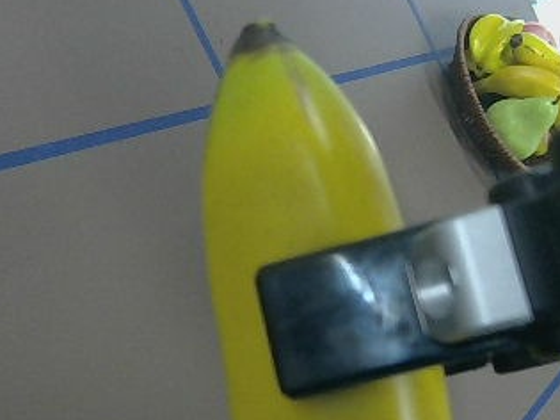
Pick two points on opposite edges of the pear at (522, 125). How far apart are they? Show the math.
Actual size ≈ 7.0 cm
Edge pixels: (522, 98), (522, 159)
Size in the image = 159 − 98 = 61 px
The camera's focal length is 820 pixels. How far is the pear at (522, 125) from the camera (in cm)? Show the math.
Depth = focal length × actual size / size in the image = 820 × 7.0 / 61 = 94.1 cm
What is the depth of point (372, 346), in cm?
12.3
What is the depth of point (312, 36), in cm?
81.8
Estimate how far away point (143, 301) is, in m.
0.554
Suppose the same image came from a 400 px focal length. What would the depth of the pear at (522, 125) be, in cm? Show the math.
Depth = focal length × actual size / size in the image = 400 × 7.0 / 61 = 45.9 cm
